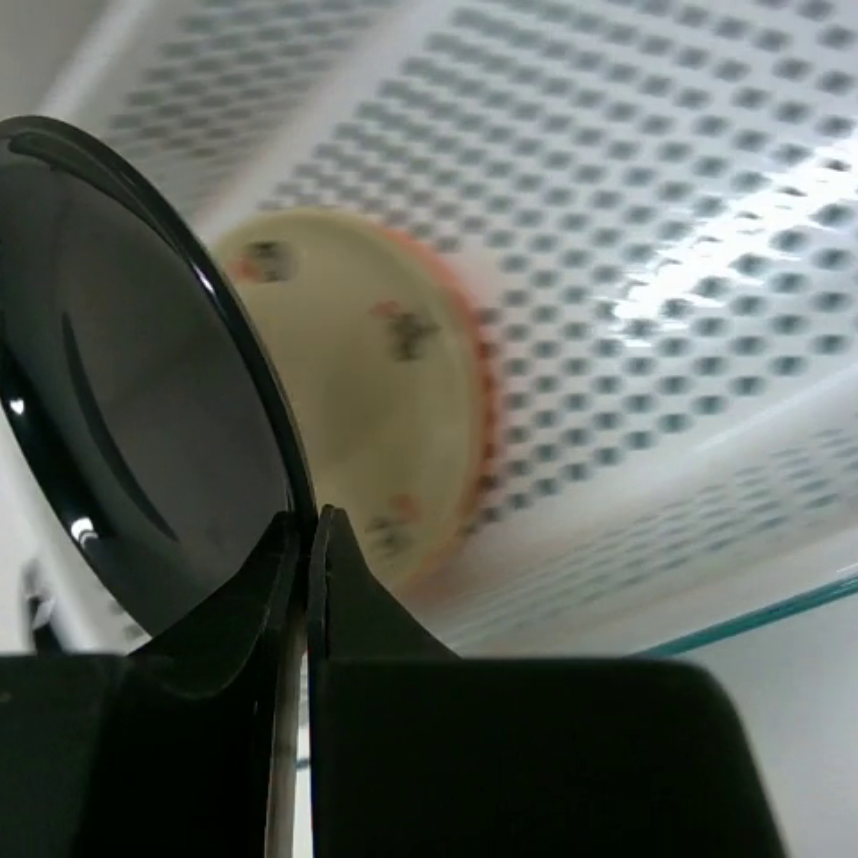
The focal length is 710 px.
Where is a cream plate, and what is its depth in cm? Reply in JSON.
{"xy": [390, 394], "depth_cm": 25.8}
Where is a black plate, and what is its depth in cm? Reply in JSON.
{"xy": [124, 394], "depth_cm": 19.4}
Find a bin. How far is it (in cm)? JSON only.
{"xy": [658, 217], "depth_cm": 22.6}
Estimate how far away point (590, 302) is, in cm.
24.0
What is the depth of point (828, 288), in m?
0.20
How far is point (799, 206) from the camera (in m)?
0.20
